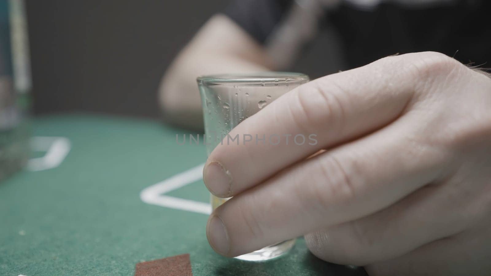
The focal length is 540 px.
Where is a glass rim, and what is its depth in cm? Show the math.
Position in the image: (253, 79)
Opposite edges: (197, 80), (308, 77)
Span in pixels = sqrt((308 - 197)**2 + (80 - 77)**2) = 111 px
Real span ~ 4.1 cm
Distance from the camera = focal length * real span / span in pixels = 540 * 4.1 / 111 = 19.9 cm
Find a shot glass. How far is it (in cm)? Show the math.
Position in the image: (237, 110)
Opposite edges: (238, 74), (254, 260)
Span in pixels = sqrt((254 - 238)**2 + (260 - 74)**2) = 187 px
Real span ~ 6.9 cm
Distance from the camera = focal length * real span / span in pixels = 540 * 6.9 / 187 = 19.9 cm
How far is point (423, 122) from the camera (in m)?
0.181
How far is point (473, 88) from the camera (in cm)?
19.0
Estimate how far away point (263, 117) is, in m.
0.186
